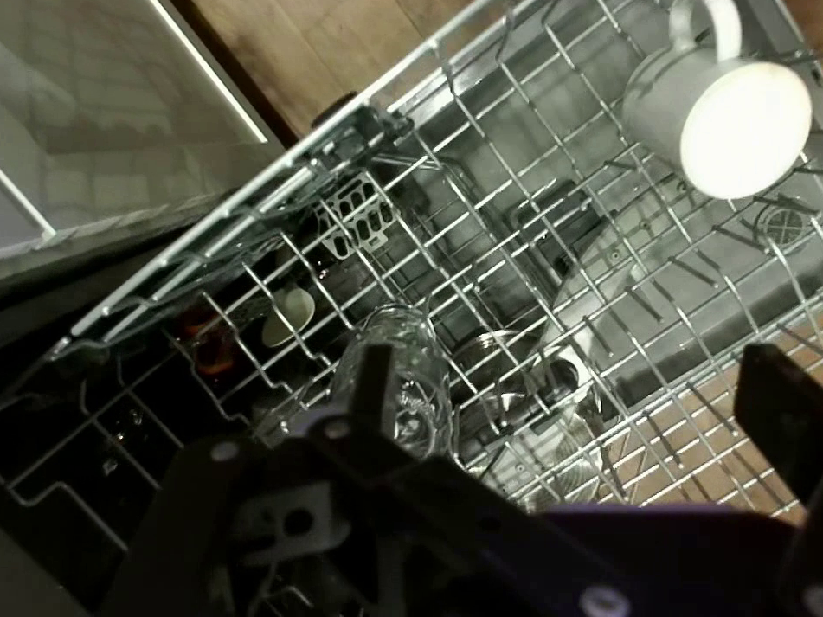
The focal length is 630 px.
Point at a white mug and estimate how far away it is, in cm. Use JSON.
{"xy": [718, 105], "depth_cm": 36.7}
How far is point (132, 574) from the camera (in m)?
0.082
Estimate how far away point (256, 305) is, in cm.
67.6
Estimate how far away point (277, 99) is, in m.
1.056
